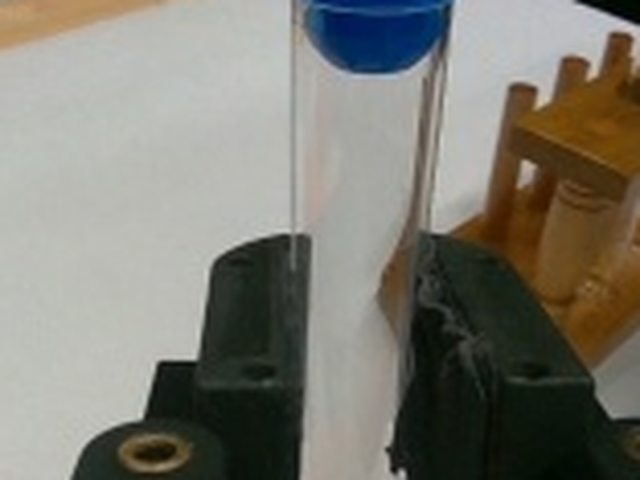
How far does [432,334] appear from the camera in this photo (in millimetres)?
88

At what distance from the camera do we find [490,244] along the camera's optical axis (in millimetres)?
318

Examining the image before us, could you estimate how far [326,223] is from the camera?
2.98 inches

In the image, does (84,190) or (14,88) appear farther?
(14,88)

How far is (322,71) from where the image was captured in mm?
69

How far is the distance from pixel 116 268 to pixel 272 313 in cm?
23.5

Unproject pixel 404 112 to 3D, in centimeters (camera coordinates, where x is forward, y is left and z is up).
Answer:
(7.0, -0.6, 1.0)

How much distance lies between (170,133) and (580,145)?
0.670 feet

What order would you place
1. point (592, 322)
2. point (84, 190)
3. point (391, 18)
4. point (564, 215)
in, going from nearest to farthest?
point (391, 18)
point (564, 215)
point (592, 322)
point (84, 190)

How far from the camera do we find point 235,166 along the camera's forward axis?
373 mm

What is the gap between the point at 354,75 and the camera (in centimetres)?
6.8

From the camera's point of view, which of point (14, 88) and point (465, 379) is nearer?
point (465, 379)

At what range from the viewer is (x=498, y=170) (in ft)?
0.997

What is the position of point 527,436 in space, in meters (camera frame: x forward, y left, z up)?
(0.075, -0.017, -0.017)

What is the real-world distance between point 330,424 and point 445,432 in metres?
0.011

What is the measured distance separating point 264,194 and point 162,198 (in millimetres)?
41

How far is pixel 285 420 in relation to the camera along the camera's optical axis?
77mm

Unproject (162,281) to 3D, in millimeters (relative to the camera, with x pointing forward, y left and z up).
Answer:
(309, 55, -15)

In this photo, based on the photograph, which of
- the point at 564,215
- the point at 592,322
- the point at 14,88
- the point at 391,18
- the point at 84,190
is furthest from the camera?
the point at 14,88

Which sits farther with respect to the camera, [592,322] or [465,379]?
[592,322]

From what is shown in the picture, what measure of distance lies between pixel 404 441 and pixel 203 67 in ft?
1.210

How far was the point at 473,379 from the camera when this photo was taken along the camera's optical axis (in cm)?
7.8

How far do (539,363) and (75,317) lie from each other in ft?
0.772
